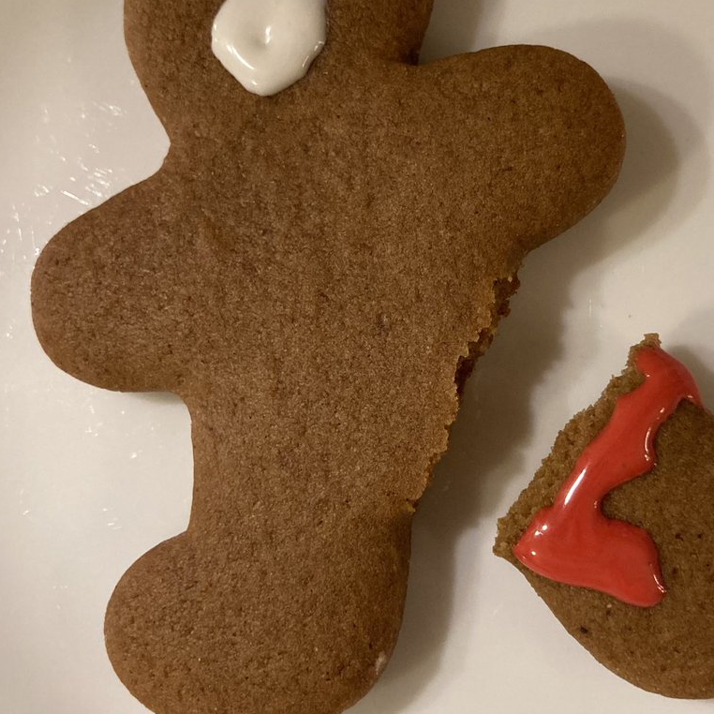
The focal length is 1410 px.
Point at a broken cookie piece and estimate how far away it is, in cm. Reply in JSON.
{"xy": [687, 540], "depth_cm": 16.6}
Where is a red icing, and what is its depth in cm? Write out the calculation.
Location: (598, 473)
Edges: (575, 586), (663, 352)
Apparent span = sqrt((663 - 575)^2 + (586 - 352)^2) = 250 px
Actual span: about 3.0 cm
Depth = focal length * actual span / apparent span = 1410 * 3.0 / 250 = 16.9 cm
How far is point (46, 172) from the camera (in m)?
0.19
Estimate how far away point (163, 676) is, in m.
0.17
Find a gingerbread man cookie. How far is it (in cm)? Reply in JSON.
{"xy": [302, 264], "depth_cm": 17.1}
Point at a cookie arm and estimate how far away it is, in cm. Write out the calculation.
Location: (111, 293)
Edges: (103, 386), (123, 190)
Apparent span = sqrt((123 - 103)^2 + (386 - 190)^2) = 197 px
Actual span: about 2.4 cm
Depth = focal length * actual span / apparent span = 1410 * 2.4 / 197 = 17.2 cm
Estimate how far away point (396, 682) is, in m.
0.18
